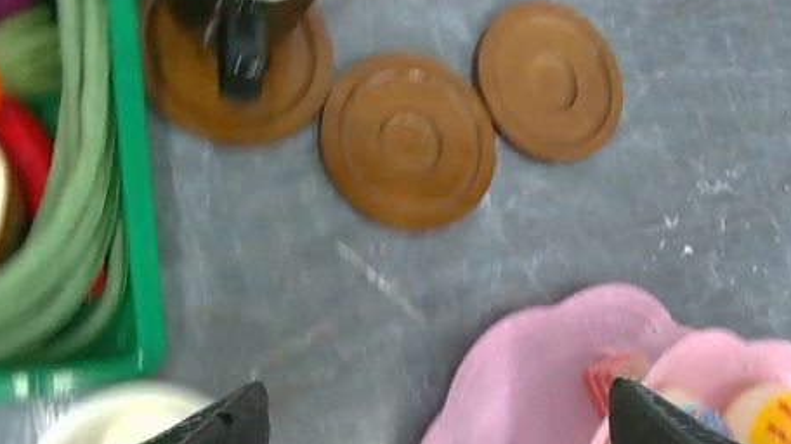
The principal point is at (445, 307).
- Can you work out the 3D position of the black handle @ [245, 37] relative to the camera? Please use x right, y down, z forward and give the numbers in cm.
= (-8.3, -11.2, 28.0)
